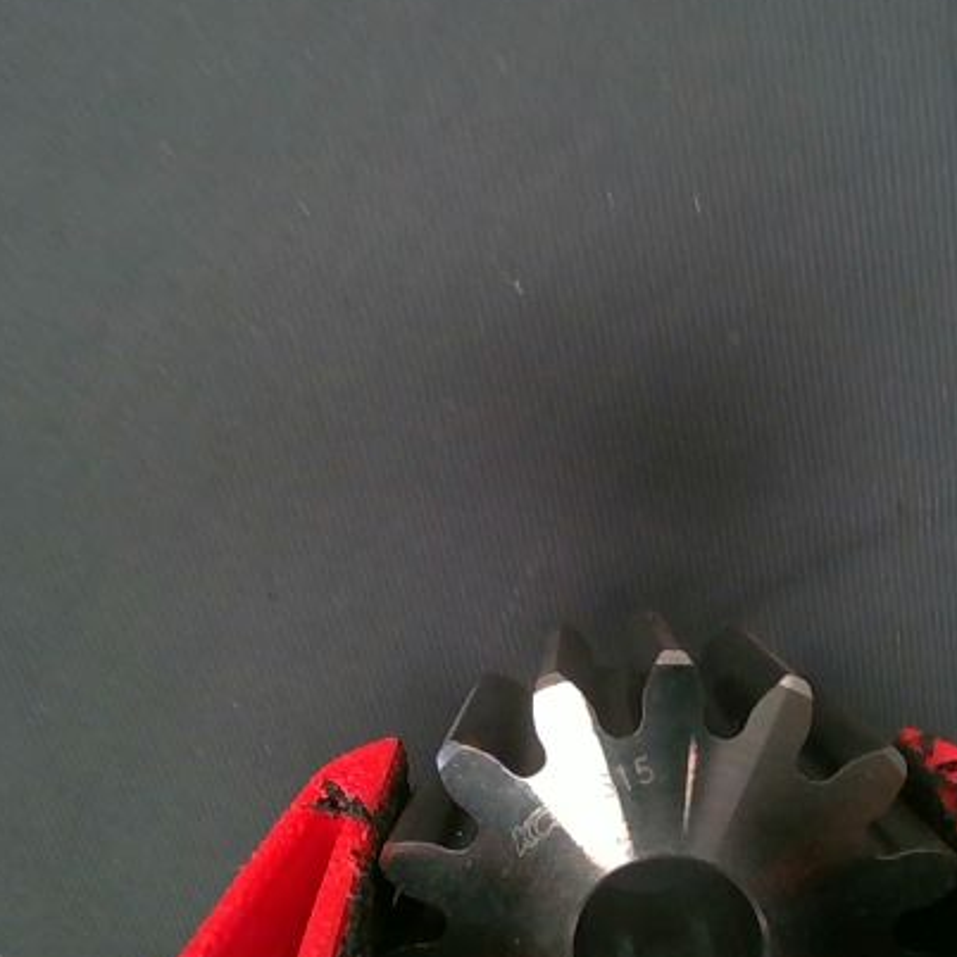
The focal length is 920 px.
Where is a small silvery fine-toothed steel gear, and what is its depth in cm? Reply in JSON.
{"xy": [655, 874], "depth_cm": 7.6}
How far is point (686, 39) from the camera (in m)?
0.120
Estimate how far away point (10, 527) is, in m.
0.132
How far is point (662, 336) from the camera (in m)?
0.132
